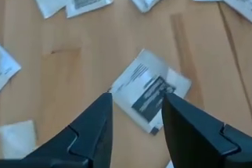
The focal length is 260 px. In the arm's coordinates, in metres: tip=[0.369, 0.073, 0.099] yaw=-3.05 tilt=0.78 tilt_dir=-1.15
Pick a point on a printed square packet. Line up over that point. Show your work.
Printed square packet: pixel (147, 91)
Going straight down, the gripper lands at: (172, 132)
Offset right in the image: about -0.018 m
Offset up in the image: about 0.034 m
Image right, in the arm's axes = (cos(yaw), sin(yaw)) = (cos(-3.05), sin(-3.05)) = (-0.996, -0.091)
Image up, in the arm's axes = (-sin(yaw), cos(yaw)) = (0.091, -0.996)
Move = offset right * image right + offset up * image up = -0.018 * (-0.996, -0.091) + 0.034 * (0.091, -0.996) = (0.021, -0.032) m
Goal = tip + move = (0.369, 0.073) + (0.021, -0.032) = (0.390, 0.041) m
Distance to move = sqrt(0.021^2 + (-0.032)^2) = 0.038 m
Lined up already (within 0.02 m)? 0.038 >= 0.02, so no
